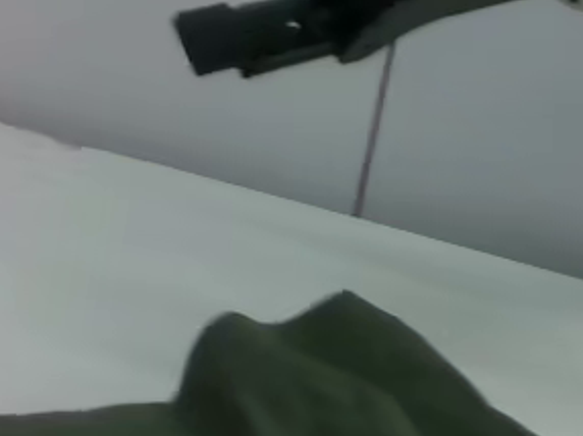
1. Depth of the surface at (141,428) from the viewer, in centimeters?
41.2 cm
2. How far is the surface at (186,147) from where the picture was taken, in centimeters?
89.7 cm
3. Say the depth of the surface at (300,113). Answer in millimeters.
868 mm
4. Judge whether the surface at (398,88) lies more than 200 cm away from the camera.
no
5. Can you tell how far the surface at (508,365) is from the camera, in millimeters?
602 mm
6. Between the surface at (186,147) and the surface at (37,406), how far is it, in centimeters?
46.4 cm
